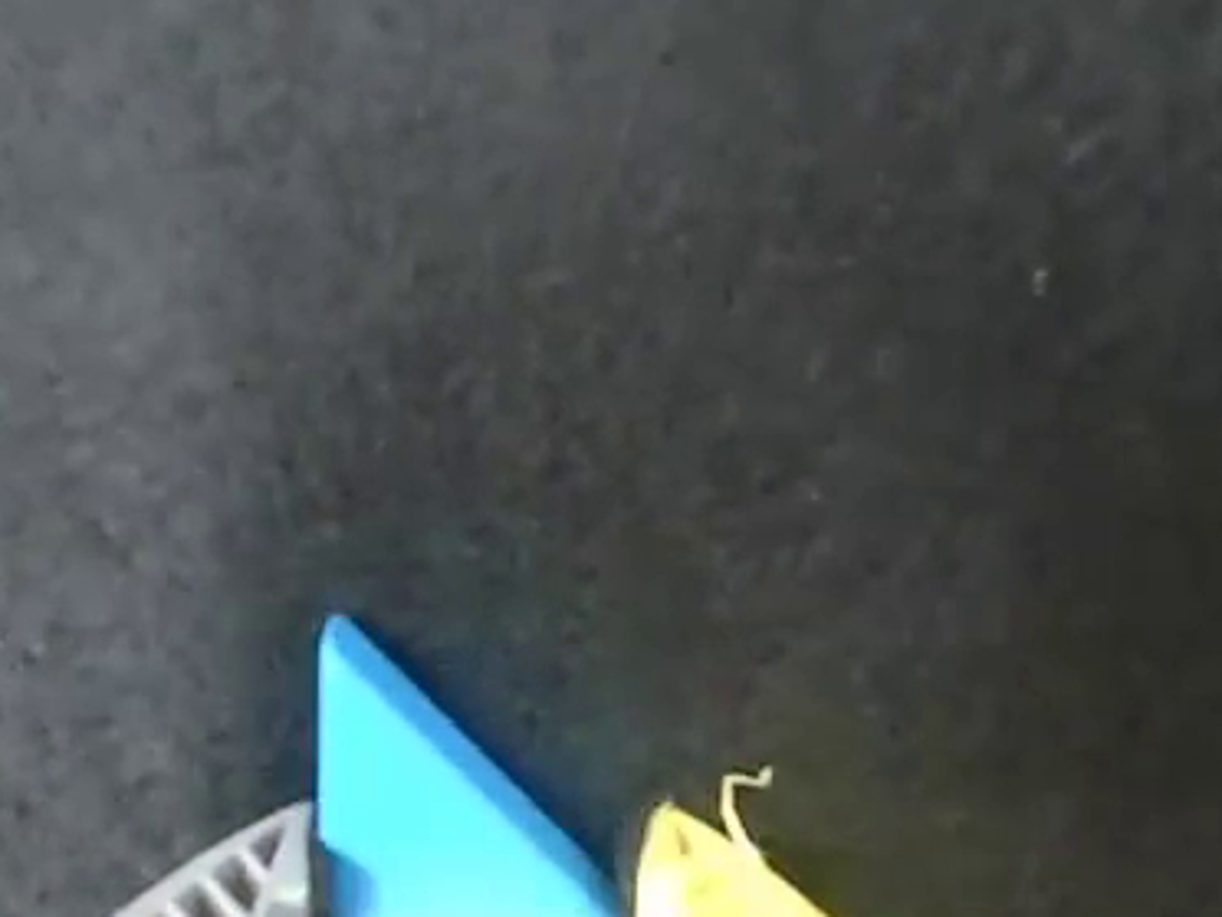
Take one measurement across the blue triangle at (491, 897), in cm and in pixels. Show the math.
Real span ~ 2.0 cm
Endpoints: (330, 897), (609, 897)
Span in pixels = 609 - 330 = 279 px
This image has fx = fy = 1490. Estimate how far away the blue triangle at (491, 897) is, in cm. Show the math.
Distance = focal length * real span / span in pixels = 1490 * 2.0 / 279 = 10.7 cm
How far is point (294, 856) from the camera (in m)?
0.11
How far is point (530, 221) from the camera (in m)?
0.10
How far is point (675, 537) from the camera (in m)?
0.10
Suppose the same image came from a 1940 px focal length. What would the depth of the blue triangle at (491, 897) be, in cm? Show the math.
Distance = focal length * real span / span in pixels = 1940 * 2.0 / 279 = 13.9 cm
